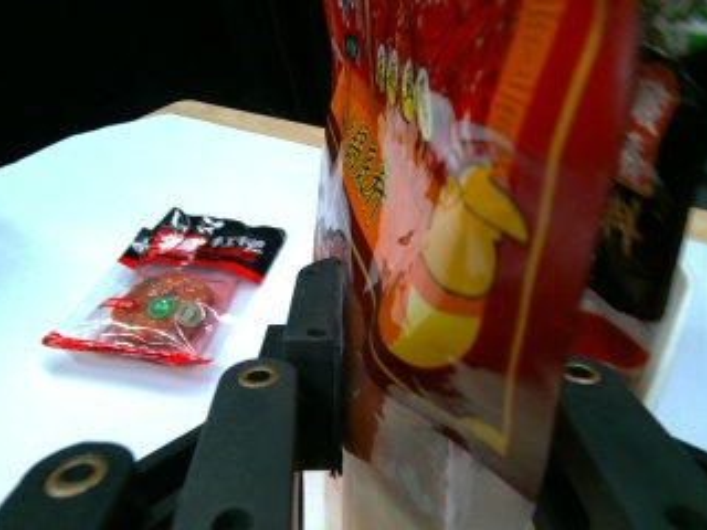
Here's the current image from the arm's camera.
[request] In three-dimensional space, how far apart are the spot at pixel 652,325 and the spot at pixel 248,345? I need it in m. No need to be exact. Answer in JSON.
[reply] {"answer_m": 0.22}
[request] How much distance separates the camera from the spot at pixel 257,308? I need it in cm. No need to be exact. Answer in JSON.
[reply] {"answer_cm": 33}
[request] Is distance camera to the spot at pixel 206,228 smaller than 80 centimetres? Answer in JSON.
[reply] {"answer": true}
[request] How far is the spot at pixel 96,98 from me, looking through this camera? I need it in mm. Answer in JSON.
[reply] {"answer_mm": 1214}
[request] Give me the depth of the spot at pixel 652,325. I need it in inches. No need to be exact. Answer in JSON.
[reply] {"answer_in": 6}
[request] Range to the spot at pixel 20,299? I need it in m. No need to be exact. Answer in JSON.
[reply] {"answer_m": 0.37}
